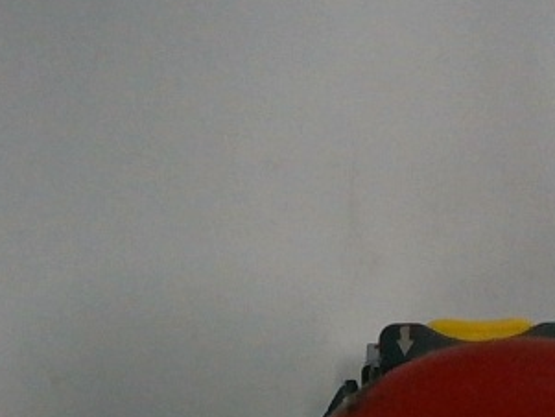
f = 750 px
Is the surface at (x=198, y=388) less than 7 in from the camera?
yes

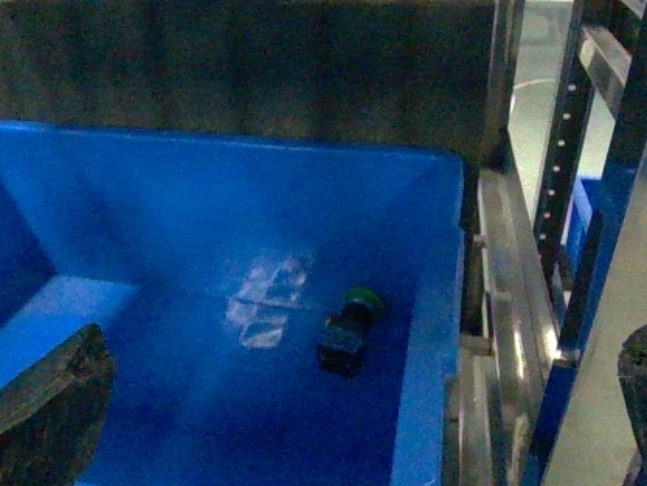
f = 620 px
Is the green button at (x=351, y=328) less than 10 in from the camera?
no

